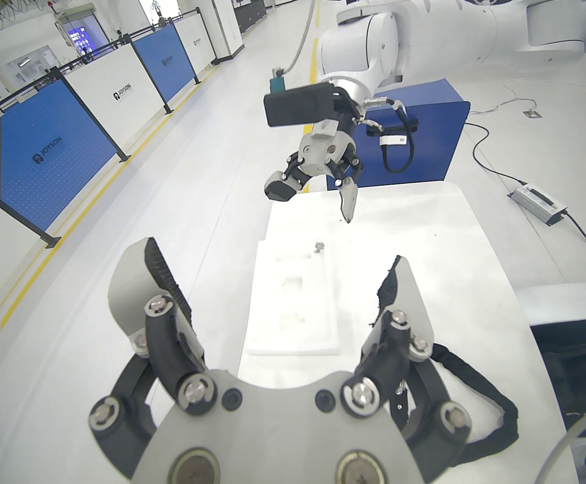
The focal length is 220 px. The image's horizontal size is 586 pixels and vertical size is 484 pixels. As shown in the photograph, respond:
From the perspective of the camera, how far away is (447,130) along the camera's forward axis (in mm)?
610

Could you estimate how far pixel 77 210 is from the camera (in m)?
2.400

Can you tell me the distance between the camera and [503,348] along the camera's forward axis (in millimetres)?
390

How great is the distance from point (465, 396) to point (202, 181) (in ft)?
7.355

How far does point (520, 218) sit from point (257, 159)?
6.537 feet

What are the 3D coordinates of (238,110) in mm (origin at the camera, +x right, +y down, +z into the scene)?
(-583, -1883, 3002)

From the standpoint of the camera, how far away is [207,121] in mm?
3028

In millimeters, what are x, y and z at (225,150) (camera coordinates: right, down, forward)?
(-600, -1050, 2385)

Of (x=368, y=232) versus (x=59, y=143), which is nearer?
(x=368, y=232)

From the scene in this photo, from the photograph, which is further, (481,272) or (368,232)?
(368,232)

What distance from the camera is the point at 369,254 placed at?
1.921 feet

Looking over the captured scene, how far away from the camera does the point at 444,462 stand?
0.174 ft

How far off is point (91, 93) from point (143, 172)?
117.4cm

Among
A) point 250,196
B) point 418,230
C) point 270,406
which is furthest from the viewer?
point 250,196

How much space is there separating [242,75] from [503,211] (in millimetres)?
4645

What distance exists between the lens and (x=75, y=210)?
7.842 ft

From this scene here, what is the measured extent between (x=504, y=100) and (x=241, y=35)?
20.795 ft

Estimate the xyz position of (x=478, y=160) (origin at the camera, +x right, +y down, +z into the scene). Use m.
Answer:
(1.450, -0.629, 1.520)

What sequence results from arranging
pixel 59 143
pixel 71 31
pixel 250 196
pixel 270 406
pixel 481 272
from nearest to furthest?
pixel 270 406
pixel 481 272
pixel 250 196
pixel 59 143
pixel 71 31

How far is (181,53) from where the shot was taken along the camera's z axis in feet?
13.132

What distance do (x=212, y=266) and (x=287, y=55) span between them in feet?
15.770

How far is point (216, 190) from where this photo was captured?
1.963m
